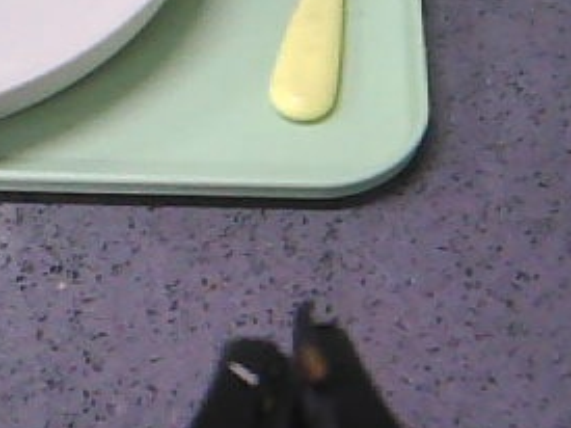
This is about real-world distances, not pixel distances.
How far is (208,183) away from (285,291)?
0.128 ft

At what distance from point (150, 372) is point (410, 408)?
7.0cm

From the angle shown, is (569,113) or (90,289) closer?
(90,289)

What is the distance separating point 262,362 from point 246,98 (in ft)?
0.785

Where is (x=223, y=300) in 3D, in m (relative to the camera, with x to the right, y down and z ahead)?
(-0.018, 0.024, 0.293)

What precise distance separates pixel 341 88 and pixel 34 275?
11.8 cm

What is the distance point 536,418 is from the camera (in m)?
0.270

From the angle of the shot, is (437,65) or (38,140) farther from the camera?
(437,65)

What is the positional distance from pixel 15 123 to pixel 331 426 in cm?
26.3

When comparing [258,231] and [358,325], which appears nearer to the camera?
[358,325]

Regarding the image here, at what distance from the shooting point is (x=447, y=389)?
10.84 inches

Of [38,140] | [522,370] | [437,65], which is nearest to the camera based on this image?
[522,370]

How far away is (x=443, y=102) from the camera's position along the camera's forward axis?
34.1cm

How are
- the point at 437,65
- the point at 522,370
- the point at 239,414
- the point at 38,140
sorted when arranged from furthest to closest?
the point at 437,65
the point at 38,140
the point at 522,370
the point at 239,414

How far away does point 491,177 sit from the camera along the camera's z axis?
32.0cm

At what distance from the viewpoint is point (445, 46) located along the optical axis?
357mm

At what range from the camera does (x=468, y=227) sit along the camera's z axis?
1.011 feet

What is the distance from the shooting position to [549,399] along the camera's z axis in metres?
0.273

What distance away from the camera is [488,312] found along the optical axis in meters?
0.290

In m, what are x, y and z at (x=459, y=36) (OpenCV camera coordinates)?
(0.062, -0.063, 0.361)

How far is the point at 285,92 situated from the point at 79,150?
0.228ft

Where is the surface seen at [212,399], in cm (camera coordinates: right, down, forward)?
(-0.7, 1.7, 9.8)

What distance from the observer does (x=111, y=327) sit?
0.946 feet
